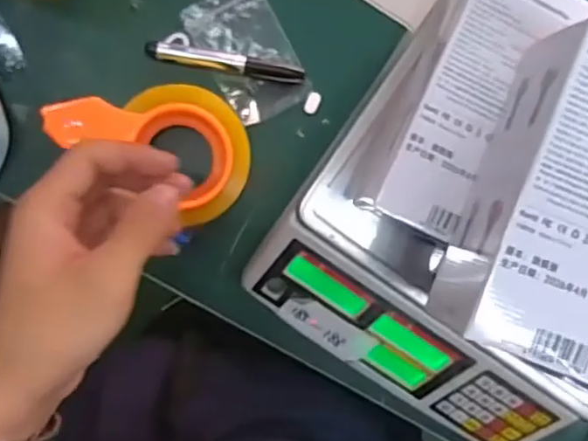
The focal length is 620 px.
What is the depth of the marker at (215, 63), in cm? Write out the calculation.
Edge pixels: (144, 48), (306, 78)
Real size parallel to the image plane ≈ 13.7 cm
Apparent size = √((306 − 144)² + (78 − 48)²) = 165 px
Depth = focal length × real size / apparent size = 620 × 13.7 / 165 = 51.5 cm
